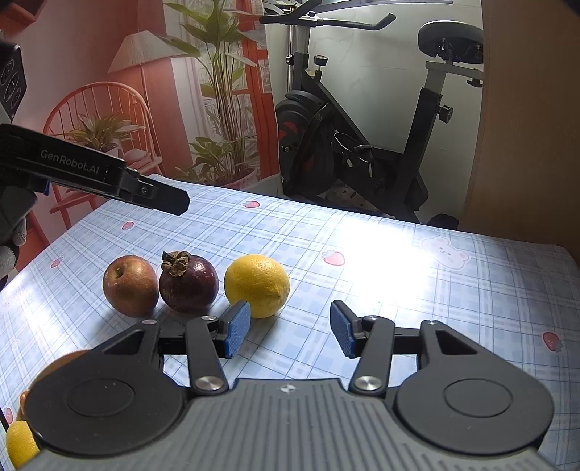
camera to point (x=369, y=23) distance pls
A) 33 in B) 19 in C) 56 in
A) 33 in
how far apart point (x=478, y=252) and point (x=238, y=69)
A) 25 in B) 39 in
B) 39 in
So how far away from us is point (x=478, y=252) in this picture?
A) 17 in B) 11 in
B) 11 in
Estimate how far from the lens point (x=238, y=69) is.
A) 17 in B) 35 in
B) 35 in
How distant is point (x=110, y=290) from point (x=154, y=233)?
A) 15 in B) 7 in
B) 7 in
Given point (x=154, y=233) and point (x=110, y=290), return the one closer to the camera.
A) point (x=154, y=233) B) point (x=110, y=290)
B) point (x=110, y=290)
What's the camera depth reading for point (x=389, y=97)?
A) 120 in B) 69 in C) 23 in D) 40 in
D) 40 in
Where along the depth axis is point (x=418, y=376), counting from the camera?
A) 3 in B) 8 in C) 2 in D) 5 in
C) 2 in
